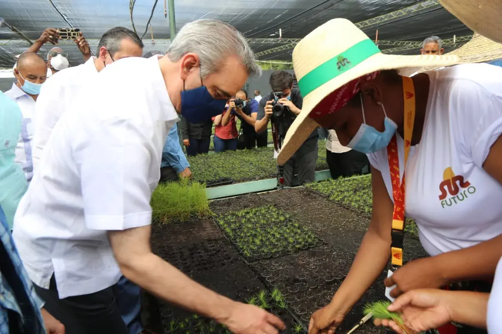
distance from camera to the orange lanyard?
The camera is 1.012 metres from the orange lanyard.
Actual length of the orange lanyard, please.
Estimated 0.434 metres.
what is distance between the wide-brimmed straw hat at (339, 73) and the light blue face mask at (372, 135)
They're about 0.163 metres apart.
